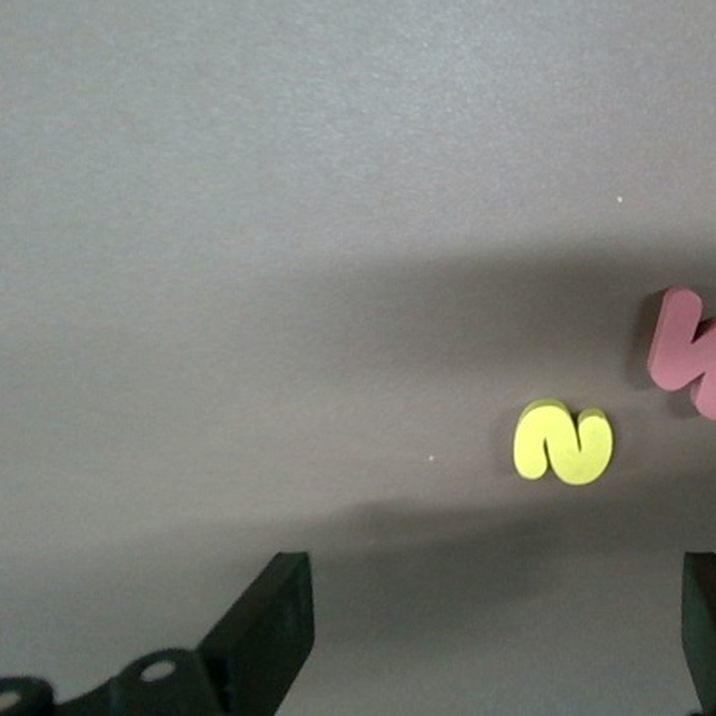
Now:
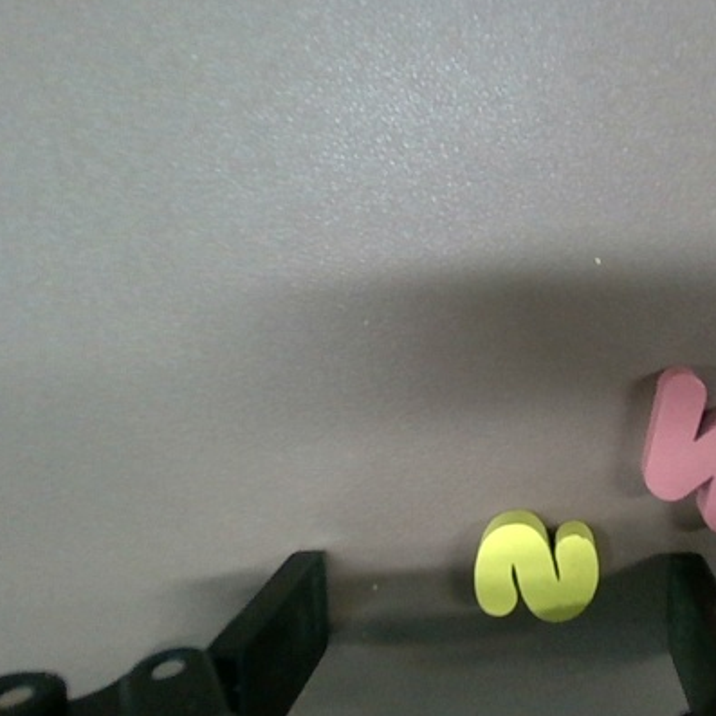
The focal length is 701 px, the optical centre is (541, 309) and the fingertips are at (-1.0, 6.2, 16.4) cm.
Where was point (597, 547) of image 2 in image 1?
[611, 426]
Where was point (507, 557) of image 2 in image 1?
[540, 432]
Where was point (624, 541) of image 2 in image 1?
[633, 425]
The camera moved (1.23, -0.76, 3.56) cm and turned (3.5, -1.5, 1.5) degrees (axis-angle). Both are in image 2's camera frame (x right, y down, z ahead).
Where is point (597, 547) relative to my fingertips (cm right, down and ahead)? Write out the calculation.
Match in image 1: (611, 426)
Lens distortion: small
Without the rotation = (611, 426) rotated by (-3.5, 1.5, -1.5) degrees = (634, 469)
Parallax in y = 469 - 547 = -78 px
Pixels from centre = 469 - 309 = 160 px
Depth = (focal length × move down - pixels from centre × move ahead) / parallax = (701 × (-0.76) - 160 × 3.56) / (-78) = (-532.76 - 569.6) / (-78) = -1102.36 / (-78) = 14.1 cm
Right of the camera = (x - centre x) × depth / focal length = (597 - 541) × 14.1 / 701 = 1.1 cm
Down from the camera = (y - centre y) × depth / focal length = (547 - 309) × 14.1 / 701 = 4.8 cm
Offset = (right, down, depth) - fingertips = (1.1, 4.8, 14.1) - (-1.0, 6.2, 16.4) = (2.1, -1.4, -2.3) cm
If I closed now, would that point be between the fingertips? maybe
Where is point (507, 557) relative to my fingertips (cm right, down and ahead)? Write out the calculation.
Match in image 1: (540, 432)
Lens distortion: small
Without the rotation = (540, 432) rotated by (-3.5, 1.5, -1.5) degrees = (562, 476)
Parallax in y = 476 - 557 = -81 px
Pixels from centre = 476 - 309 = 167 px
Depth = (focal length × move down - pixels from centre × move ahead) / parallax = (701 × (-0.76) - 167 × 3.56) / (-81) = (-532.76 - 594.52) / (-81) = -1127.28 / (-81) = 13.9 cm
Right of the camera = (x - centre x) × depth / focal length = (507 - 541) × 13.9 / 701 = -0.7 cm
Down from the camera = (y - centre y) × depth / focal length = (557 - 309) × 13.9 / 701 = 4.9 cm
Offset = (right, down, depth) - fingertips = (-0.7, 4.9, 13.9) - (-1.0, 6.2, 16.4) = (0.3, -1.3, -2.5) cm
If I closed now, would that point be between the fingertips? maybe
